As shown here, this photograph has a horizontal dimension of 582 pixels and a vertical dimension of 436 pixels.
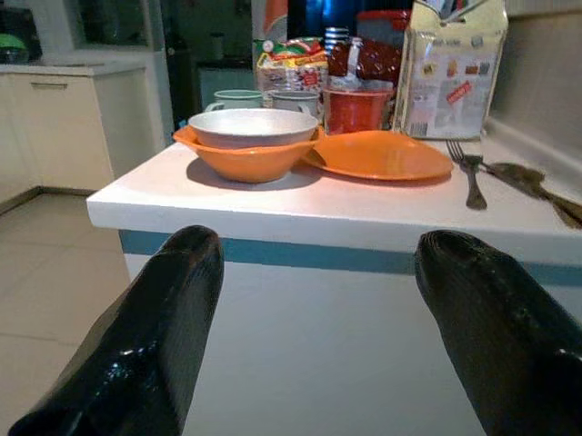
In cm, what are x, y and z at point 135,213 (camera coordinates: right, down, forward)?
(-16.8, 0.0, 39.4)

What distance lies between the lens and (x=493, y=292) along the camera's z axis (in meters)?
0.068

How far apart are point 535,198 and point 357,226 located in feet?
0.726

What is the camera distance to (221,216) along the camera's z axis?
37.9cm

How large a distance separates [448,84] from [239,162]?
416 millimetres

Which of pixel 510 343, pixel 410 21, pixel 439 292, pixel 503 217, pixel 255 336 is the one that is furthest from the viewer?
pixel 410 21

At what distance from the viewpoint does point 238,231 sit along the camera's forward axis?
0.382m

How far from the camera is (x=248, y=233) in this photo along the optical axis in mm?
382

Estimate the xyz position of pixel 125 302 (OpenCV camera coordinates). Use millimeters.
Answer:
(-29, 16, 64)

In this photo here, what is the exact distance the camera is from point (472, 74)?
23.60 inches

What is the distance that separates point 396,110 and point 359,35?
22.0cm

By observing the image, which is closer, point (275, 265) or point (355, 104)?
point (275, 265)

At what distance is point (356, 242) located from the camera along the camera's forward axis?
1.225ft

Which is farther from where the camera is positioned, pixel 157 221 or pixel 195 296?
pixel 157 221

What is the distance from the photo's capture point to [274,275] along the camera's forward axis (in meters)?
0.419

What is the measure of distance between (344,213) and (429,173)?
151 millimetres

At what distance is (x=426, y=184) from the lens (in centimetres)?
44.7

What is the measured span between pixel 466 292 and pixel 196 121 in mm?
436

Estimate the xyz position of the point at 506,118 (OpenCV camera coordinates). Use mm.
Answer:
(367, -163, 620)

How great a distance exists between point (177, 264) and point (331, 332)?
15.79 inches

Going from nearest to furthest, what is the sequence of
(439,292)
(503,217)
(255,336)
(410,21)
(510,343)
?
1. (510,343)
2. (439,292)
3. (503,217)
4. (255,336)
5. (410,21)

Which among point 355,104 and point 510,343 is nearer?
point 510,343

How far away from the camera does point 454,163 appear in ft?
1.742
